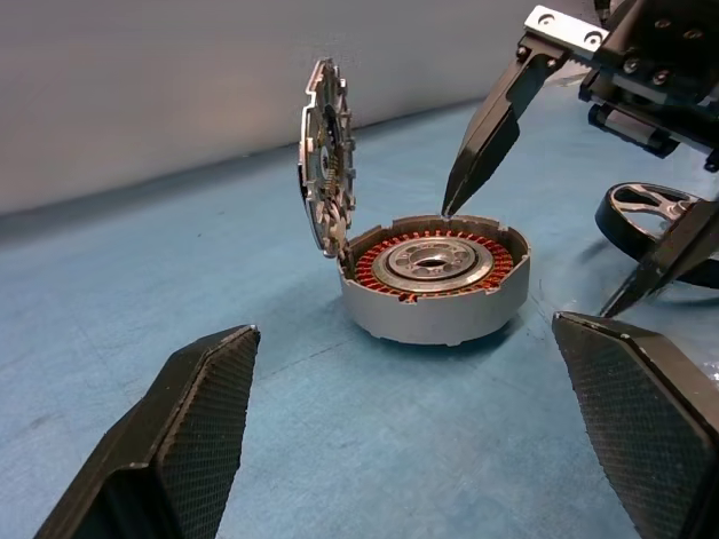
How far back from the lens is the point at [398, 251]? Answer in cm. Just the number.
23.5
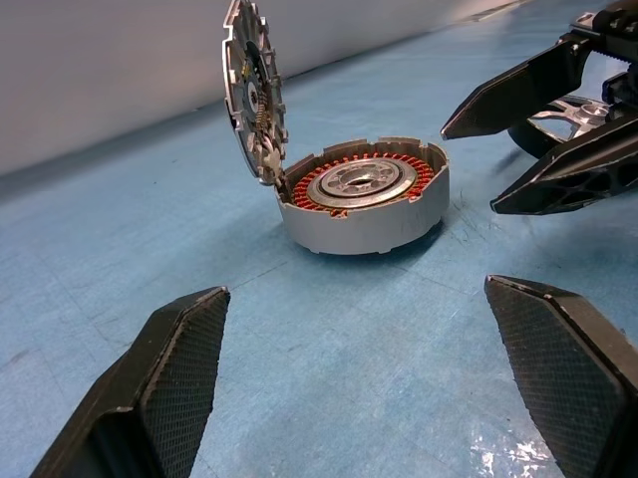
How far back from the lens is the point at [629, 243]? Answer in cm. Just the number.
17.2
